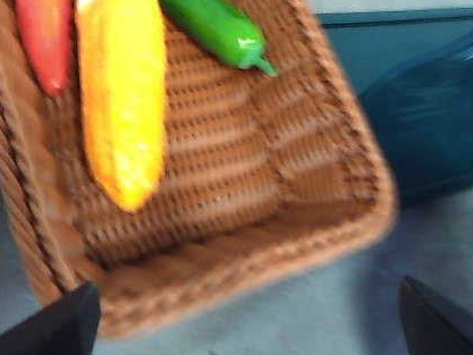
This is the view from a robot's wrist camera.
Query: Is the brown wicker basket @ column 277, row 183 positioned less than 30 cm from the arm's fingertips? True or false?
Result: True.
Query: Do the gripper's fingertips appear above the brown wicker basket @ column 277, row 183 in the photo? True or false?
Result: False.
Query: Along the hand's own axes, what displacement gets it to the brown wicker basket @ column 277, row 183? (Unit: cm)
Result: right by 1.6, then down by 5.4, then forward by 20.3
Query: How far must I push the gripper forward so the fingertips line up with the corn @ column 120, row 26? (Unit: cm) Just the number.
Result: 17.6
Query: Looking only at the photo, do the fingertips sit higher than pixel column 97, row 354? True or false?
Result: True.
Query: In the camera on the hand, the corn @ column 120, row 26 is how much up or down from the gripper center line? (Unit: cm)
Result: up by 4.6
